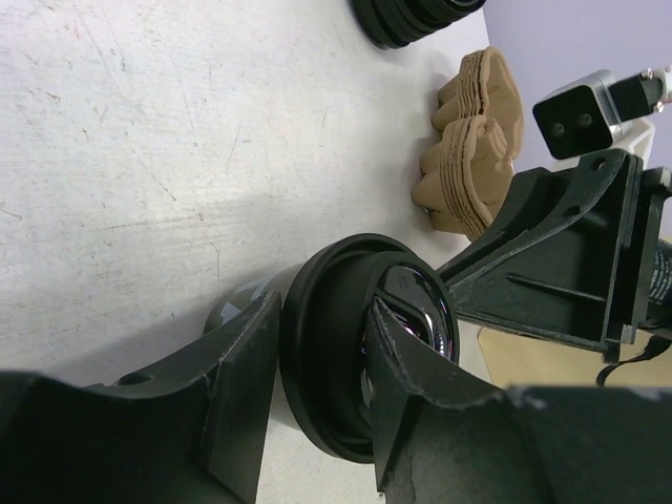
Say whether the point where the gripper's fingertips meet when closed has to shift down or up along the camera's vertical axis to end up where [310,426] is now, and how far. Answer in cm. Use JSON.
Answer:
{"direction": "down", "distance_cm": 4.0}

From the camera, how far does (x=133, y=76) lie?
19.8cm

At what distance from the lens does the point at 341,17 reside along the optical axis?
335 mm

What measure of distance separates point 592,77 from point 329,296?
0.213m

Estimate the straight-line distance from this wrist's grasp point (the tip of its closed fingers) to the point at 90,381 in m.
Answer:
0.103

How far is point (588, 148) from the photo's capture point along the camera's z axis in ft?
0.812

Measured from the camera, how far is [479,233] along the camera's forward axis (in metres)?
0.358

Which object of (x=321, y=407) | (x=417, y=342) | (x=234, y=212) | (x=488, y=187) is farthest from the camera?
(x=488, y=187)

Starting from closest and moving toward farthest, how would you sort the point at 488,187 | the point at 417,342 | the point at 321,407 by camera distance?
the point at 417,342
the point at 321,407
the point at 488,187

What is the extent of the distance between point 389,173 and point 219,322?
0.718ft

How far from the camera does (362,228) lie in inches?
12.74

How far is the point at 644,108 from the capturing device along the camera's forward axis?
0.229 meters

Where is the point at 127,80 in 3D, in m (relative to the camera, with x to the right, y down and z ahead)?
(-0.098, -0.084, 0.195)

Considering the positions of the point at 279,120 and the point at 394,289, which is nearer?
the point at 394,289

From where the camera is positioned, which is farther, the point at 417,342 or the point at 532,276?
the point at 532,276

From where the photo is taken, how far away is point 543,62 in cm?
65.8

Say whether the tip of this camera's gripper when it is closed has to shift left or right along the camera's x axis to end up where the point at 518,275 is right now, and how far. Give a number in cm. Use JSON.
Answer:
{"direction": "right", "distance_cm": 9.2}

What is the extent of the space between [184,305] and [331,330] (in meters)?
0.099

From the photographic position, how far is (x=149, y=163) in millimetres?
199

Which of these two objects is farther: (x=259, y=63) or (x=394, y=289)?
(x=259, y=63)

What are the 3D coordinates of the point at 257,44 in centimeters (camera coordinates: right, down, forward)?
(-4.8, -13.6, 26.2)

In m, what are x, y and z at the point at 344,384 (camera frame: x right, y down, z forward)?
(0.004, 0.041, 0.134)

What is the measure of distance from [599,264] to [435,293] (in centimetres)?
9.3

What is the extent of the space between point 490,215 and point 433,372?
30.4 centimetres

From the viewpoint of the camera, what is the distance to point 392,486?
70 millimetres

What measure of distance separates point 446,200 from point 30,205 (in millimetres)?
283

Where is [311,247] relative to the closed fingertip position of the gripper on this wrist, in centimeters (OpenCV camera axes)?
(-1.0, -2.4, 12.8)
